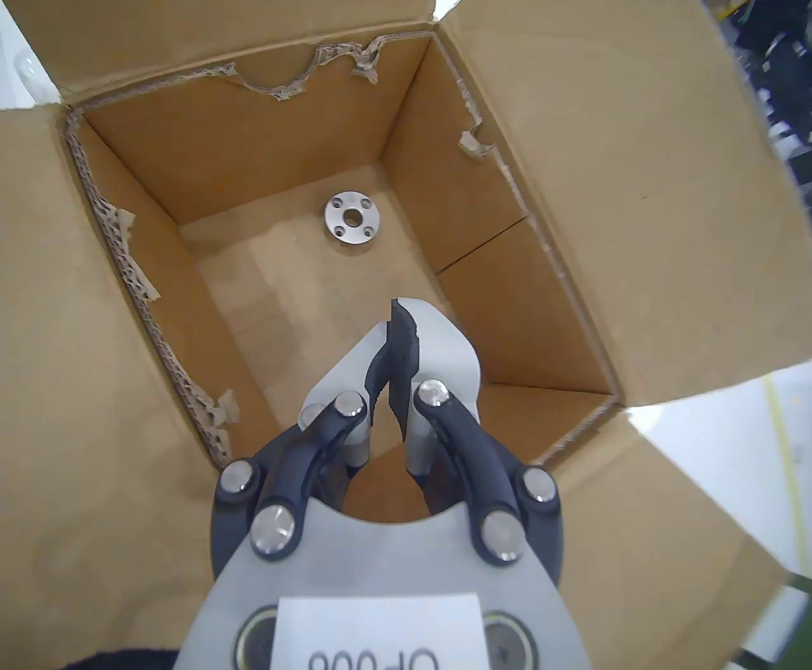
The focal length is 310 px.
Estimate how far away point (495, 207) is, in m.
0.223
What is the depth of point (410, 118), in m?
0.260
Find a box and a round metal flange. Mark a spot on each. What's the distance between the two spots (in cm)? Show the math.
Box: at (582, 189), depth ~ 18.3 cm
Round metal flange: at (351, 215), depth ~ 31.9 cm
Gap across the image ~ 16.6 cm
Depth gap = 31.9 - 18.3 = 13.6 cm
Straight-line distance = sqrt(gap across the image**2 + depth gap**2) = sqrt(16.6**2 + 13.6**2) = 21.5 cm
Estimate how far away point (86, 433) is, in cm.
12.0
